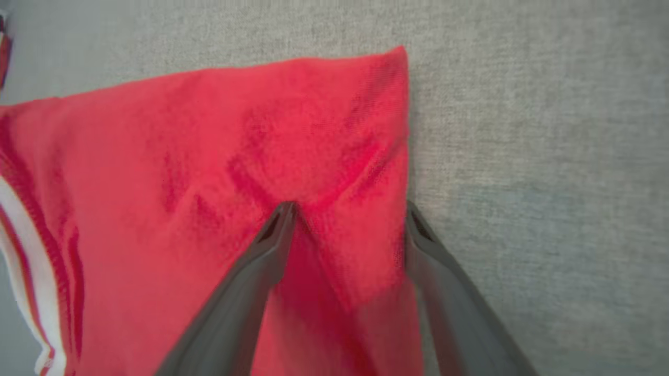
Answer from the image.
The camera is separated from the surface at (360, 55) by 10.1 centimetres.
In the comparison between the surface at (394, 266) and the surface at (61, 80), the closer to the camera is the surface at (394, 266).
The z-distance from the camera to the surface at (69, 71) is 18.6 centimetres.
